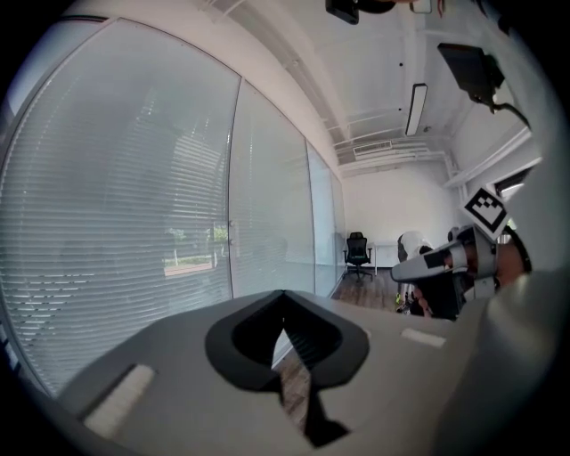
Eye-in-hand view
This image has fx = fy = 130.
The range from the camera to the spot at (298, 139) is 119.6 centimeters.
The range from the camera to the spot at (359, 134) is 219.2 centimeters.
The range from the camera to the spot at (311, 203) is 131.1 centimeters.
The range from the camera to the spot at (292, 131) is 111.1 centimeters.
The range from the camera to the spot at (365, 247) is 246.1 centimeters.
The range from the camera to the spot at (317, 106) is 174.1 centimeters.
